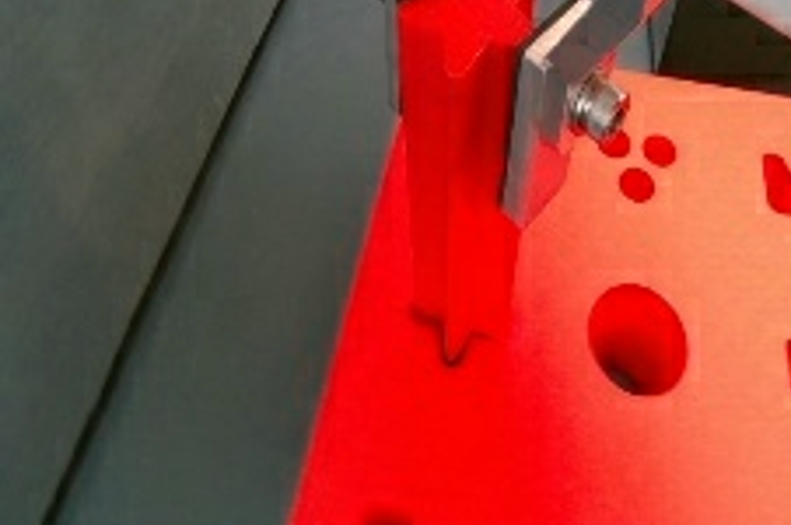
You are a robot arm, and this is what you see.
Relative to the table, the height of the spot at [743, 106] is 1.8 in.
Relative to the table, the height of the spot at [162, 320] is 0.0 in.
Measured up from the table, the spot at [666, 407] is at 1.8 in.
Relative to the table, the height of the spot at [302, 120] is 0.0 in.
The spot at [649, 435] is 1.8 in above the table.
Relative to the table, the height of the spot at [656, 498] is 1.8 in.
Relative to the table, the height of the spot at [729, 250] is 1.8 in.
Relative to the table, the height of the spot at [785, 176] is 1.7 in.
